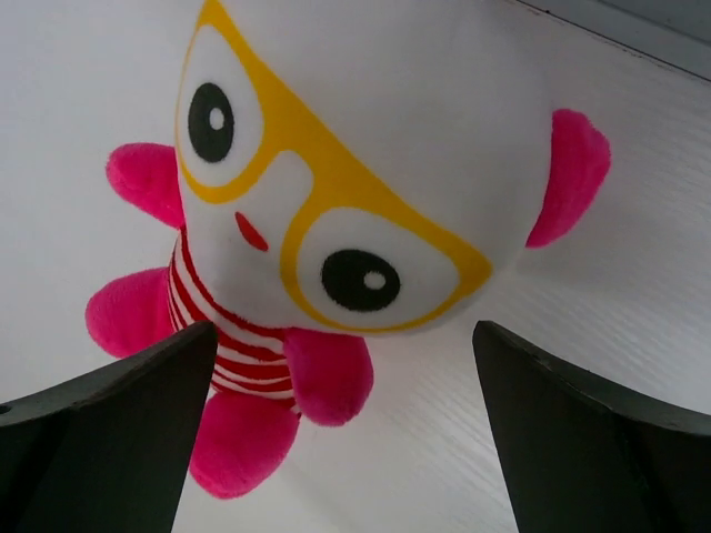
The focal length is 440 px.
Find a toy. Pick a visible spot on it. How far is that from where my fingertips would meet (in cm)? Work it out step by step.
Where the fingertips would meet: at (344, 329), depth ≈ 14.9 cm
Toy: at (359, 169), depth ≈ 9.7 cm
Forward = object depth - fingertip depth = 9.7 - 14.9 = -5.2 cm
Right of the fingertips ≈ 0.5 cm
Down from the fingertips ≈ -4.2 cm
Distance = sqrt(forward^2 + right^2 + down^2) = sqrt((-5.2)^2 + 0.5^2 + (-4.2)^2) = 6.7 cm
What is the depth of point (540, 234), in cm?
12.3
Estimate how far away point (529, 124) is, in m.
0.10
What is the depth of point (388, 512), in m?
0.22
